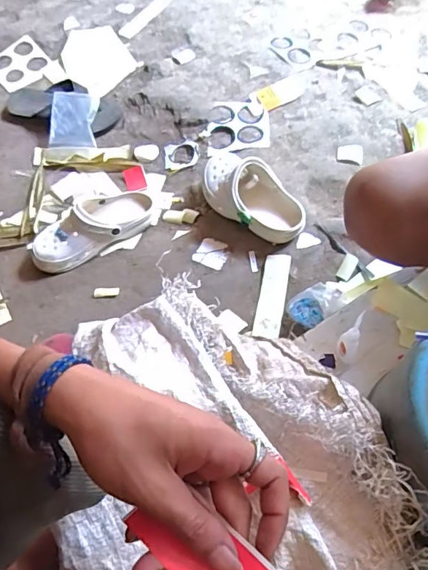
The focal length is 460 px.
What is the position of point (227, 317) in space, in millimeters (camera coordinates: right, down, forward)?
(25, 57, 771)

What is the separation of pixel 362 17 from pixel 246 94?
0.40 metres

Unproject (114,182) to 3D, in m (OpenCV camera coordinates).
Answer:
(-0.207, -0.213, 1.036)

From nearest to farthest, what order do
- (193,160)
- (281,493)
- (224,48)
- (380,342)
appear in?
(281,493) < (380,342) < (193,160) < (224,48)

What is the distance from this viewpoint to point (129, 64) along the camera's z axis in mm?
1184

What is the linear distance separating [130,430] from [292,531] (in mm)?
217

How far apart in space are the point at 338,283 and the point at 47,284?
53.0 cm

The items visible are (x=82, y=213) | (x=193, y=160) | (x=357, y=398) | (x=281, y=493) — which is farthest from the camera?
(x=193, y=160)

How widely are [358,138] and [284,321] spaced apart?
0.44m

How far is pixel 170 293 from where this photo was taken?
0.56 meters

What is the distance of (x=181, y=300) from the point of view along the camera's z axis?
55.3cm

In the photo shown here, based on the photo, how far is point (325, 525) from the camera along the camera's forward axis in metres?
0.41

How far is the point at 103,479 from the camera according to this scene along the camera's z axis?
0.24m

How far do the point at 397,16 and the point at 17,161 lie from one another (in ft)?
3.15

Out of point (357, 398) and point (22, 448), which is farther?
point (357, 398)

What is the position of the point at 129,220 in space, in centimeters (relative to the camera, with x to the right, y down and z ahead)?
(-15.7, -11.8, 91.2)

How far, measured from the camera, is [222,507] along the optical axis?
10.28 inches

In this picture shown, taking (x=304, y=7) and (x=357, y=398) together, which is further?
(x=304, y=7)

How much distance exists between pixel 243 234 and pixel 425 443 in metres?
0.55

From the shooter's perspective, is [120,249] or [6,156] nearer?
[120,249]

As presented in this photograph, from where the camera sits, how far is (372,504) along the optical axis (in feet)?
1.33

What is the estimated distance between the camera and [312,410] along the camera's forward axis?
0.44 metres

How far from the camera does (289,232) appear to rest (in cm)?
80.4
